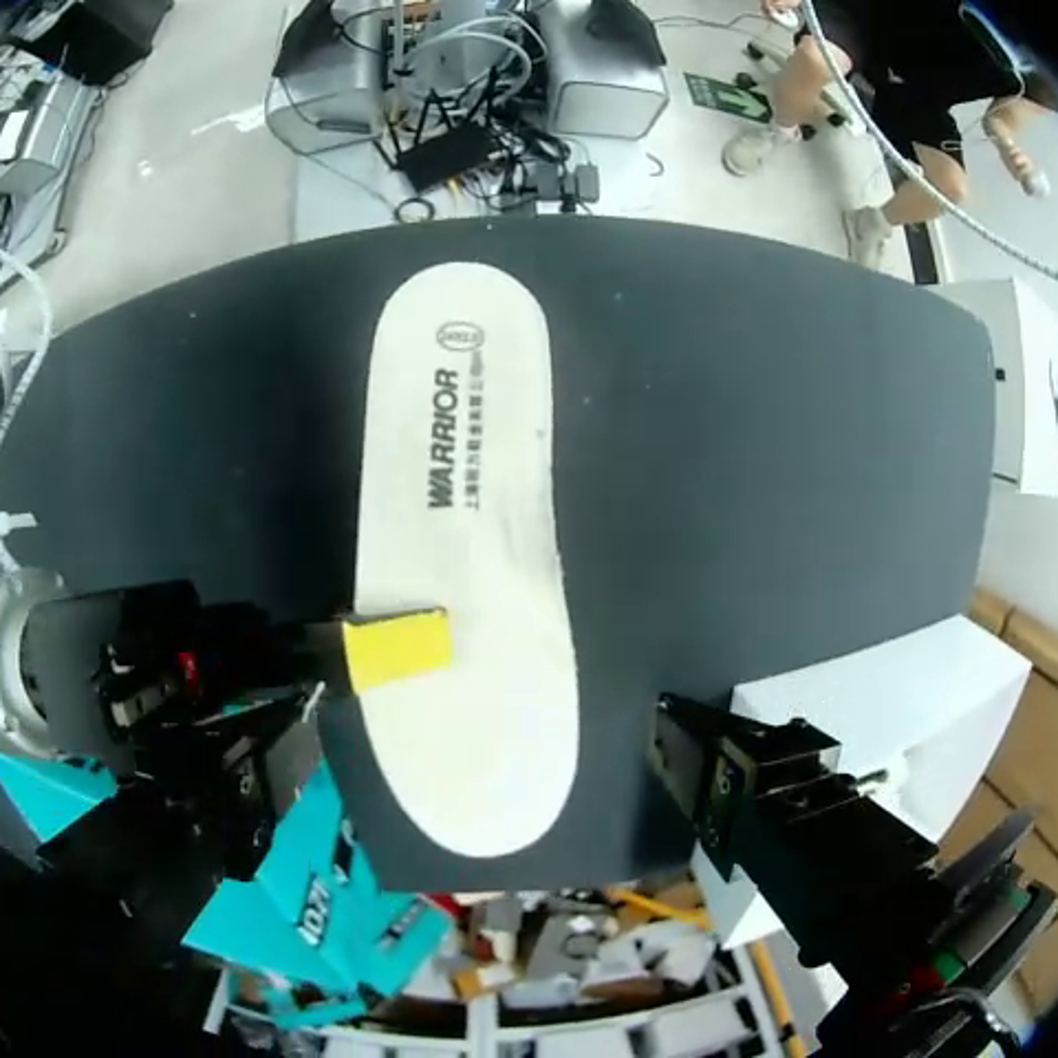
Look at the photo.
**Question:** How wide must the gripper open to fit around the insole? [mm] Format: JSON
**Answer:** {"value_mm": 74}

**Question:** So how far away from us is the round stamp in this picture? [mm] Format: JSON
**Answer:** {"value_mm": 159}

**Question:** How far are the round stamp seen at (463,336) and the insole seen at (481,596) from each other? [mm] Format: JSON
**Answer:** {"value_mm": 95}

